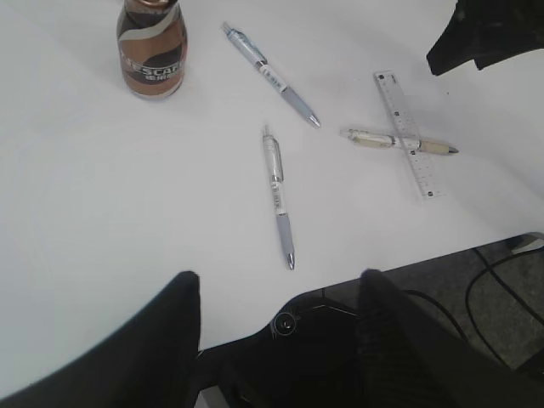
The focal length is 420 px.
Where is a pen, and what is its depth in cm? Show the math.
Pixel: (236, 37)
Opposite edges: (223, 23), (320, 126)
Span in pixels = sqrt((320 - 223)^2 + (126 - 23)^2) = 141 px
True span: about 15.1 cm
Distance from the camera = focal length * true span / span in pixels = 420 * 15.1 / 141 = 45.0 cm
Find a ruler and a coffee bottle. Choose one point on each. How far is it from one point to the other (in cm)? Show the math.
Ruler: pixel (392, 93), depth: about 49.2 cm
Coffee bottle: pixel (151, 31), depth: about 31.3 cm
Offset in the image plane: about 23.0 cm
Depth offset = 49.2 - 31.3 = 17.9 cm
Straight-line distance = sqrt(offset in the image plane^2 + depth offset^2) = sqrt(23.0^2 + 17.9^2) = 29.1 cm
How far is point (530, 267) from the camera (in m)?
1.56
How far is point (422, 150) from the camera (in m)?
0.48
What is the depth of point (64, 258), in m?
0.36
